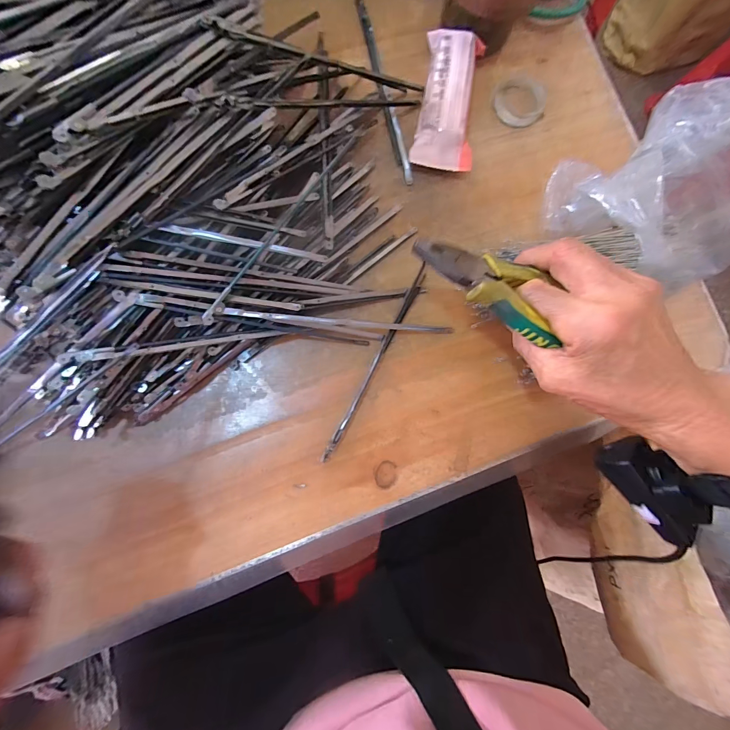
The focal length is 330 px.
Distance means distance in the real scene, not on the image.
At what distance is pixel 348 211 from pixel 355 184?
0.087ft

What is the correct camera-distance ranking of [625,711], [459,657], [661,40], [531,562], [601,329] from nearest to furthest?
[601,329] < [459,657] < [531,562] < [625,711] < [661,40]

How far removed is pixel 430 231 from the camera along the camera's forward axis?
11.45 inches

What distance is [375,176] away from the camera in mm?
290

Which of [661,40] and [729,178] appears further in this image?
[661,40]

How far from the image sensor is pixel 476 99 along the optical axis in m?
0.31

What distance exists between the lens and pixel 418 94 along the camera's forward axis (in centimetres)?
30.2

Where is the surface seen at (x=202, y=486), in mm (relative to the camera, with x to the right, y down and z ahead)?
(-119, 89, 245)

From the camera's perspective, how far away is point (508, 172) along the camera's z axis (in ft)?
1.01

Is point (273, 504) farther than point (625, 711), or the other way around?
point (625, 711)

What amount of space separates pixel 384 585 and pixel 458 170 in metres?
0.40

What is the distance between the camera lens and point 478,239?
29.4 cm

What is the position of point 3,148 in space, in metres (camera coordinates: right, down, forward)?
(-0.191, -0.114, 0.176)

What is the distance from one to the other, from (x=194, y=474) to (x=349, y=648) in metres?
0.22

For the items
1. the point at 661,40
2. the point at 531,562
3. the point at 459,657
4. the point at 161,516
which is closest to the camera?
the point at 161,516

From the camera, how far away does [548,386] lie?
0.22 metres

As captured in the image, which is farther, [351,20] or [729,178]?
[351,20]

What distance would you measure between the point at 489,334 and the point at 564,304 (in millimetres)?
92

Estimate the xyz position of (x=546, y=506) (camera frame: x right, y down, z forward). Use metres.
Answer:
(0.295, 0.229, 0.540)

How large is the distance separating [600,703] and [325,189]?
126.8 centimetres

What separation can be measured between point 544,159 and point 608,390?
0.788 feet

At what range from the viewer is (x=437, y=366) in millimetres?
275

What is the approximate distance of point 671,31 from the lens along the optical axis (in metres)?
1.03
